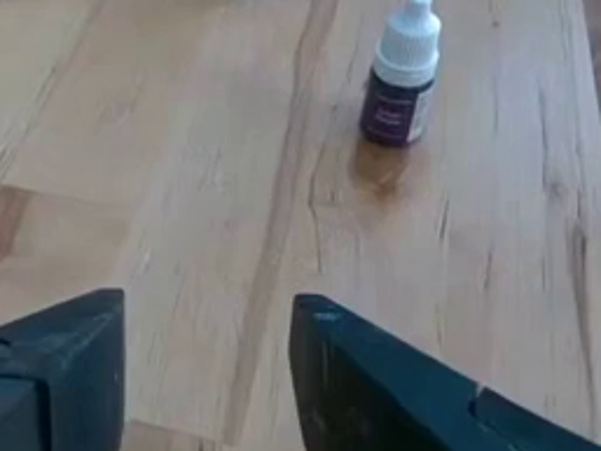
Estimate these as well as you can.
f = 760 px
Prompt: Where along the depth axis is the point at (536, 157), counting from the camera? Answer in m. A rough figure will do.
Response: 0.25

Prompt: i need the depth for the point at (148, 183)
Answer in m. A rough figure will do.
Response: 0.23

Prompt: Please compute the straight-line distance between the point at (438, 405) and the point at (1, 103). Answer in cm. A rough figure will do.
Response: 21

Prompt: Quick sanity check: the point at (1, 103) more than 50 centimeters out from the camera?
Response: no

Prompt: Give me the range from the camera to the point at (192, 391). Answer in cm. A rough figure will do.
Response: 19

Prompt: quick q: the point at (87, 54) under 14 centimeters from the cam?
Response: no

